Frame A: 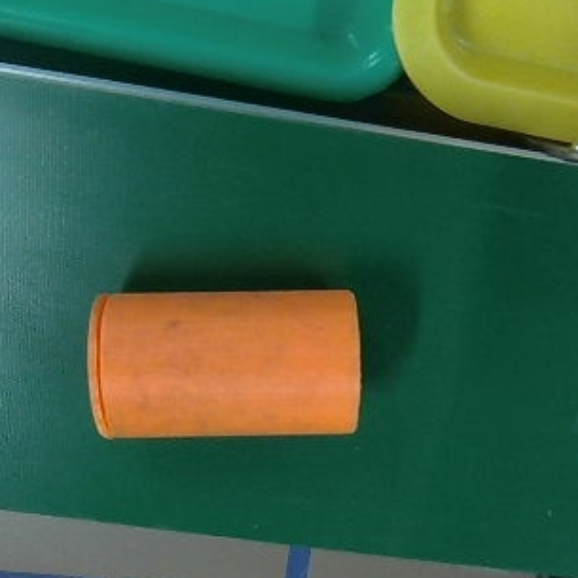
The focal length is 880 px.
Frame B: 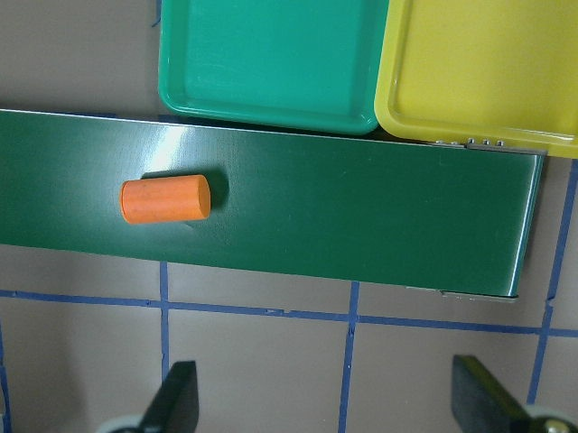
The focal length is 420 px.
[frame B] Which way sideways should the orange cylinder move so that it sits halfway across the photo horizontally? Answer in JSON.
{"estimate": "right"}
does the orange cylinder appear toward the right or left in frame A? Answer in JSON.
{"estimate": "left"}
